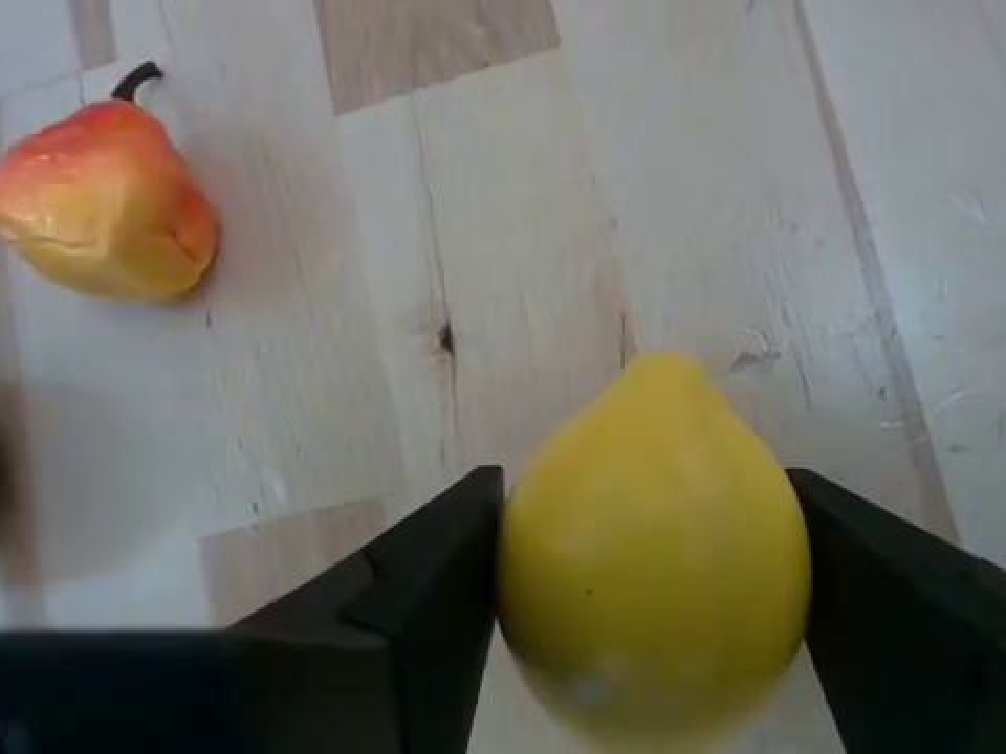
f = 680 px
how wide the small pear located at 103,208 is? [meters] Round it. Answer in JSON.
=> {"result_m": 0.03}
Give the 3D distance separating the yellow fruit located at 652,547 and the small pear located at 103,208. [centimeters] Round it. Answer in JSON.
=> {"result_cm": 10}
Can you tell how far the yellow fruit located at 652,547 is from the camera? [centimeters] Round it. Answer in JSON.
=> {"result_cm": 8}
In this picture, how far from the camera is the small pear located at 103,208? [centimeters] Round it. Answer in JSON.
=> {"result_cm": 11}
